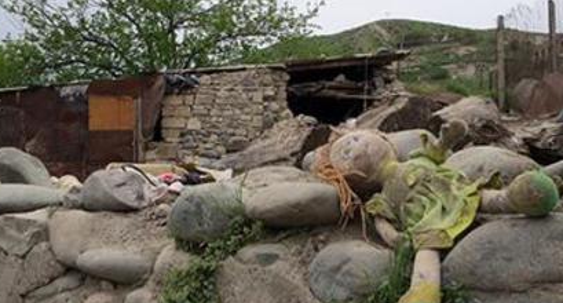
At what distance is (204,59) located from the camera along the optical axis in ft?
63.7

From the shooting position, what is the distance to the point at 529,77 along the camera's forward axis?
8806 millimetres

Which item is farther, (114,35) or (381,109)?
(114,35)

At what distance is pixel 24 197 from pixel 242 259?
5.15 ft

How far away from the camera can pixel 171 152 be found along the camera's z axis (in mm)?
10367

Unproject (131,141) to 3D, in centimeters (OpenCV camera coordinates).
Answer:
(-203, -14, 1012)

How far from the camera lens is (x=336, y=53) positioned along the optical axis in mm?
19954

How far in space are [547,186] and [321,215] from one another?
77 cm

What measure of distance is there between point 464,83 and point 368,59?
4606 mm

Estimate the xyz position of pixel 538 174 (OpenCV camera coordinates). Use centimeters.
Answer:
(62, 5, 178)

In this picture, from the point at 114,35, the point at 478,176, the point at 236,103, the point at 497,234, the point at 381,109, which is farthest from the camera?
the point at 114,35

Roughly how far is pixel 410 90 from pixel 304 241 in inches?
349

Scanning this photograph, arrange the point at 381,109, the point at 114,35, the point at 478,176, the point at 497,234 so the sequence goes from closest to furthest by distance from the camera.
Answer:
1. the point at 497,234
2. the point at 478,176
3. the point at 381,109
4. the point at 114,35

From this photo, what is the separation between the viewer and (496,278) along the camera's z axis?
178 cm

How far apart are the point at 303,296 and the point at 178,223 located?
66 cm

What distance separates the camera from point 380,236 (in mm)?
2185

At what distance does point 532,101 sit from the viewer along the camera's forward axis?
783cm

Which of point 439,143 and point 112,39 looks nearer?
point 439,143

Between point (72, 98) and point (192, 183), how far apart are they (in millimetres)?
7567

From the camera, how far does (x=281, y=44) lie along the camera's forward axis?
1972 cm

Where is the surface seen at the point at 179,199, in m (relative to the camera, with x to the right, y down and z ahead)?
(-0.37, 0.17, 2.72)

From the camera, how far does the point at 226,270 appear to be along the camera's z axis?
96.9 inches

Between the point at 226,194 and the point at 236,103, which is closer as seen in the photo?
the point at 226,194
